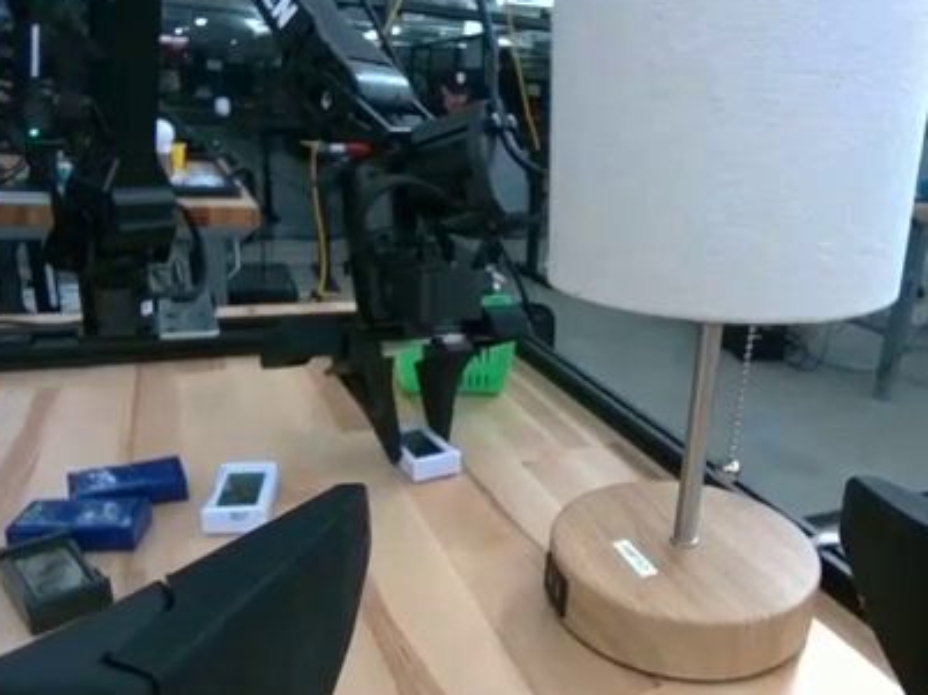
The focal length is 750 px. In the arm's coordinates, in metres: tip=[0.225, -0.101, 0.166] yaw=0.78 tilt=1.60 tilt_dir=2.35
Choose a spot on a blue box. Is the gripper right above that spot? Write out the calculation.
Blue box: at (105, 522)
Spot straight below the gripper: below the picture
Offset right in the picture ~ -0.243 m
Offset up in the picture ~ 0.260 m
Picture right, in the arm's axes = (cos(yaw), sin(yaw)) = (cos(0.78), sin(0.78)) = (0.711, 0.703)
Picture up, in the arm's axes = (-sin(yaw), cos(yaw)) = (-0.703, 0.711)
Move = offset right * picture right + offset up * picture up = -0.243 * (0.711, 0.703) + 0.260 * (-0.703, 0.711) = (-0.356, 0.014) m
New position = tip + move = (0.225, -0.101) + (-0.356, 0.014) = (-0.131, -0.087) m
Distance to move = sqrt((-0.356)**2 + 0.014**2) = 0.356 m
Lined up (within 0.02 m)? 0.356 >= 0.02, so no
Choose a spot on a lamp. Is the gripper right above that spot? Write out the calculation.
Lamp: at (739, 100)
Spot straight below the gripper: below the picture
Offset right in the picture ~ 0.050 m
Offset up in the picture ~ 0.174 m
Picture right, in the arm's axes = (cos(yaw), sin(yaw)) = (cos(0.78), sin(0.78)) = (0.711, 0.703)
Picture up, in the arm's axes = (-sin(yaw), cos(yaw)) = (-0.703, 0.711)
Move = offset right * picture right + offset up * picture up = 0.050 * (0.711, 0.703) + 0.174 * (-0.703, 0.711) = (-0.087, 0.159) m
New position = tip + move = (0.225, -0.101) + (-0.087, 0.159) = (0.138, 0.058) m
Distance to move = sqrt((-0.087)**2 + 0.159**2) = 0.181 m
Lined up (within 0.02 m)? 0.181 >= 0.02, so no
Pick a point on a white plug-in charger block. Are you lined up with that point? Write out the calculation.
White plug-in charger block: at (238, 511)
Spot straight below the gripper: below the picture
Offset right in the picture ~ -0.180 m
Offset up in the picture ~ 0.284 m
Picture right, in the arm's axes = (cos(yaw), sin(yaw)) = (cos(0.78), sin(0.78)) = (0.711, 0.703)
Picture up, in the arm's axes = (-sin(yaw), cos(yaw)) = (-0.703, 0.711)
Move = offset right * picture right + offset up * picture up = -0.180 * (0.711, 0.703) + 0.284 * (-0.703, 0.711) = (-0.328, 0.075) m
New position = tip + move = (0.225, -0.101) + (-0.328, 0.075) = (-0.103, -0.026) m
Distance to move = sqrt((-0.328)**2 + 0.075**2) = 0.336 m
Lined up (within 0.02 m)? 0.336 >= 0.02, so no
